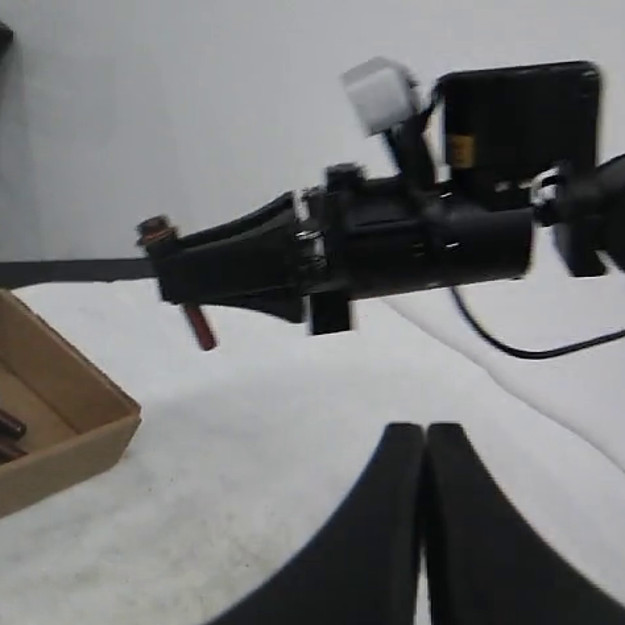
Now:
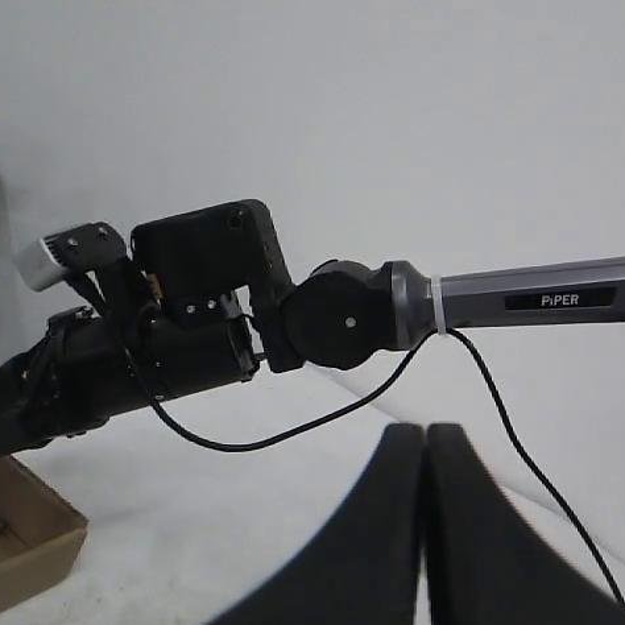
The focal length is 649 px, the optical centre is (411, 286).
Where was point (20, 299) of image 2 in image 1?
[35, 173]
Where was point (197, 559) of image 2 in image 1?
[243, 455]
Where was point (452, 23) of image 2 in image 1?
out of view
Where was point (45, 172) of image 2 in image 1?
[66, 36]
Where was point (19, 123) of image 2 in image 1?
out of view
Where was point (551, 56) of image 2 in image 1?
out of view
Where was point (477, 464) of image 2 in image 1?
on the gripper
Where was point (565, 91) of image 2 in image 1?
out of view
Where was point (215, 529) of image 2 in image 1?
[259, 426]
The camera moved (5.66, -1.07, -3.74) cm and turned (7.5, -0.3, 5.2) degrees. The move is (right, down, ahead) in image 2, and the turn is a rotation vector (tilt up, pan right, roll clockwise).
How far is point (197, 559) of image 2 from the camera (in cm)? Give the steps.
Same point in image 1: (243, 455)
Lens distortion: small
Without the rotation = (243, 455) rotated by (-7.5, 0.3, -5.2) degrees = (260, 564)
Disparity in x = 260 - 197 = 63 px
Pixels from centre = 260 - 411 = -151 px
Depth = (focal length · move right - pixels from centre · move ahead) / disparity = (649 · 5.66 - (-151) · (-3.74)) / 63 = (3673.34 - 564.74) / 63 = 3108.6 / 63 = 49.3 cm
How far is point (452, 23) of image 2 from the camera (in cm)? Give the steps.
Same point in image 1: out of view, so can't triangulate
Estimated depth ≈ 72.3 cm
